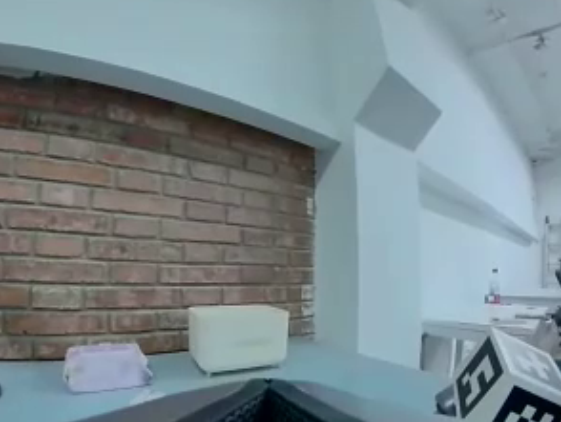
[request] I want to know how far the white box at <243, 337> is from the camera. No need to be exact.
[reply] 57 cm
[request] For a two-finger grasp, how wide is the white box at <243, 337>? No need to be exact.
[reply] 13 cm
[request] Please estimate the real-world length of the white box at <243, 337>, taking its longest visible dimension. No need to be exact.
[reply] 21 cm
